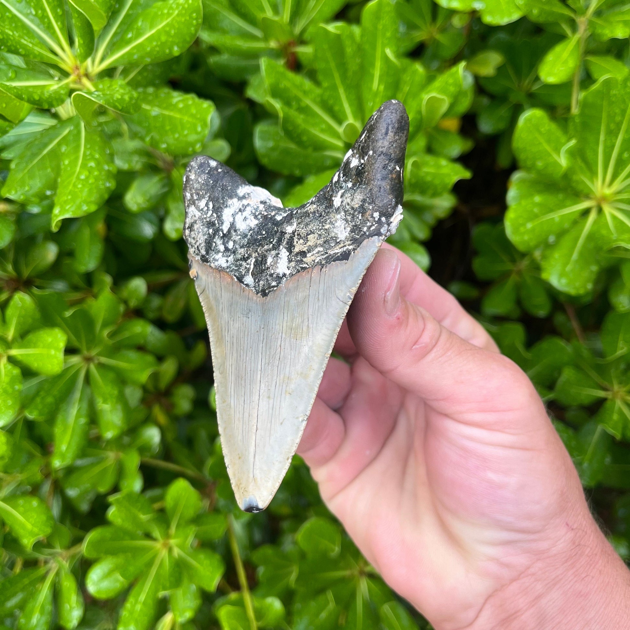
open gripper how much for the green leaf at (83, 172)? about 2.2 cm
